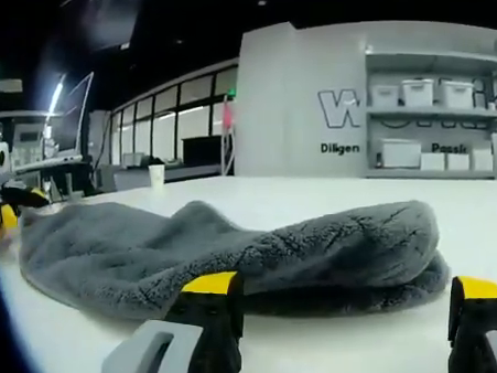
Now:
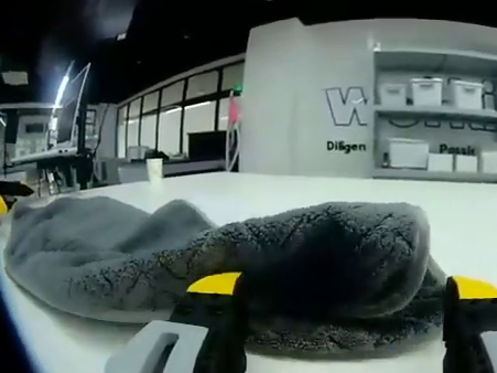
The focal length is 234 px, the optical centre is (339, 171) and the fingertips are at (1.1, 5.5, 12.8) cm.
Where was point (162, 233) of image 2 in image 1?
[181, 234]
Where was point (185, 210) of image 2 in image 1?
[203, 211]
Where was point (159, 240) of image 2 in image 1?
[181, 238]
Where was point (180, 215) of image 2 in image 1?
[198, 216]
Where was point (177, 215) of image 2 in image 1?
[196, 216]
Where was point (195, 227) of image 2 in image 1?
[216, 226]
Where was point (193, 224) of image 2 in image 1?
[213, 223]
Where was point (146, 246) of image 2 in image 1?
[170, 244]
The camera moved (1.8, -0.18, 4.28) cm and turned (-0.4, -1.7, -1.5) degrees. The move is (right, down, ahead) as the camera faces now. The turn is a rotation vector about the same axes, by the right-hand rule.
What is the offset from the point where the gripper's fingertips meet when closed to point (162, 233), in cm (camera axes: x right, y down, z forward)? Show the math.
Same point in image 1: (181, 234)
Lens distortion: too large to triangulate
Depth ≈ 21.6 cm
Right of the camera ≈ -21.5 cm
Down from the camera ≈ 7.5 cm
From the fingertips = (right, down, depth) − fingertips = (-21.5, 7.5, 21.6) − (1.1, 5.5, 12.8) = (-22.6, 2.0, 8.8) cm
Between the fingers? no
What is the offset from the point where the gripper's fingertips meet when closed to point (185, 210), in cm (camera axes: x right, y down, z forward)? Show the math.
Same point in image 1: (203, 211)
Lens distortion: too large to triangulate
Depth ≈ 24.6 cm
Right of the camera ≈ -19.5 cm
Down from the camera ≈ 4.9 cm
From the fingertips = (right, down, depth) − fingertips = (-19.5, 4.9, 24.6) − (1.1, 5.5, 12.8) = (-20.6, -0.6, 11.8) cm
Between the fingers? no
